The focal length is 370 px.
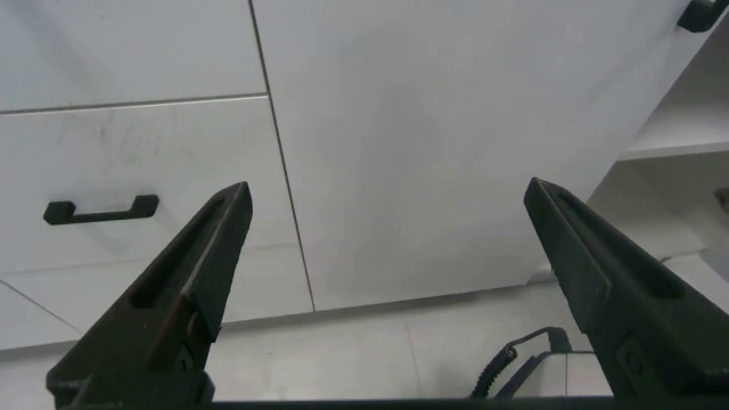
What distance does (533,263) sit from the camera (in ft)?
2.04

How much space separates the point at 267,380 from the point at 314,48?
59.6cm

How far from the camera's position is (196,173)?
0.37m

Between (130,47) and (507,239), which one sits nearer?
(130,47)

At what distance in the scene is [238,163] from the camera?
36.9 cm

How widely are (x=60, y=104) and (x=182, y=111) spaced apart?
92 mm

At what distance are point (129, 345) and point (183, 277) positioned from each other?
0.02m

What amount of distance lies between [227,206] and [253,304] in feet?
1.74

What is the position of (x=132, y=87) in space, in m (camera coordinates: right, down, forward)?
(-0.184, -0.098, 0.295)

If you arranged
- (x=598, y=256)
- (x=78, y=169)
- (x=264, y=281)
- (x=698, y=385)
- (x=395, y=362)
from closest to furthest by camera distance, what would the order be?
(x=698, y=385), (x=598, y=256), (x=78, y=169), (x=264, y=281), (x=395, y=362)

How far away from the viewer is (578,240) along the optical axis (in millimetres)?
97

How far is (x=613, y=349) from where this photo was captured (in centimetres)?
8.5

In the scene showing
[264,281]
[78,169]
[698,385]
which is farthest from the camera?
[264,281]

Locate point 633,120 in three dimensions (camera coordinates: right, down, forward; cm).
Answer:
(29.1, -9.7, 40.0)

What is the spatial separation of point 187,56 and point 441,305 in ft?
2.10

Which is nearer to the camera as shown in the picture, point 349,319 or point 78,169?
point 78,169

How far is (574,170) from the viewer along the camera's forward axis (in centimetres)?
45.1

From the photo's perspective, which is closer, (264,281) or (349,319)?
(264,281)

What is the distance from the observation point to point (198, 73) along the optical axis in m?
0.29

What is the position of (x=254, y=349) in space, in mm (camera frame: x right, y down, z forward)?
(-207, 263, 705)

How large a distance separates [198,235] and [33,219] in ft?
1.39

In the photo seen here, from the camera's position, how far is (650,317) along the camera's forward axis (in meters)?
0.07

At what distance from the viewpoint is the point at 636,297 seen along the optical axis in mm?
78
